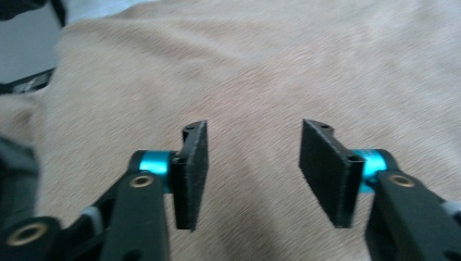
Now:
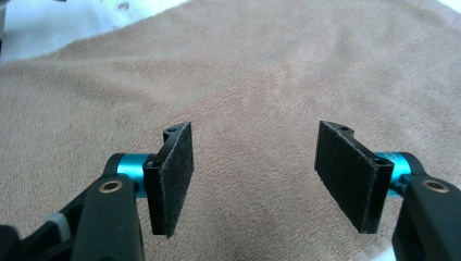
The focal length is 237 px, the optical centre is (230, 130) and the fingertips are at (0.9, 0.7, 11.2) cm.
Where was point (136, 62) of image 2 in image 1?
[202, 22]
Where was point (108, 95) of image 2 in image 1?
[175, 51]
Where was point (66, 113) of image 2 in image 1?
[135, 66]
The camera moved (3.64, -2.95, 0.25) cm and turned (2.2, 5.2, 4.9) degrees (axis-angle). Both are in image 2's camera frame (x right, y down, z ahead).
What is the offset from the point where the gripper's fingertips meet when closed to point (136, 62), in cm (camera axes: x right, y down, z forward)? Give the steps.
In image 1: (202, 22)
Lens distortion: small
Corrected for the turn = (202, 22) rotated by (-2.2, -5.2, -4.9) degrees = (172, 35)
Shift in x = 172 - 136 = 36 px
Pixels from centre = 172 - 230 = -58 px
Depth = (focal length * move right - pixels from centre * move ahead) / shift = (237 * 3.64 - (-58) * 0.25) / 36 = (862.68 - (-14.5)) / 36 = 877.18 / 36 = 24.4 cm
Right of the camera = (x - centre x) * depth / focal length = (136 - 230) * 24.4 / 237 = -9.7 cm
Down from the camera = (y - centre y) * depth / focal length = (62 - 130) * 24.4 / 237 = -7.0 cm
Offset = (right, down, depth) - fingertips = (-9.7, -7.0, 24.4) - (0.9, 0.7, 11.2) = (-10.6, -7.7, 13.2) cm
Between the fingers? no
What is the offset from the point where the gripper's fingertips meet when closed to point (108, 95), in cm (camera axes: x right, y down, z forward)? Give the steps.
In image 1: (175, 51)
Lens distortion: small
Corrected for the turn = (175, 51) rotated by (-2.2, -5.2, -4.9) degrees = (146, 65)
Shift in x = 146 - 108 = 38 px
Pixels from centre = 146 - 230 = -84 px
Depth = (focal length * move right - pixels from centre * move ahead) / shift = (237 * 3.64 - (-84) * 0.25) / 38 = (862.68 - (-21)) / 38 = 883.68 / 38 = 23.3 cm
Right of the camera = (x - centre x) * depth / focal length = (108 - 230) * 23.3 / 237 = -12.0 cm
Down from the camera = (y - centre y) * depth / focal length = (95 - 130) * 23.3 / 237 = -3.4 cm
Offset = (right, down, depth) - fingertips = (-12.0, -3.4, 23.3) - (0.9, 0.7, 11.2) = (-12.9, -4.1, 12.1) cm
Between the fingers? no
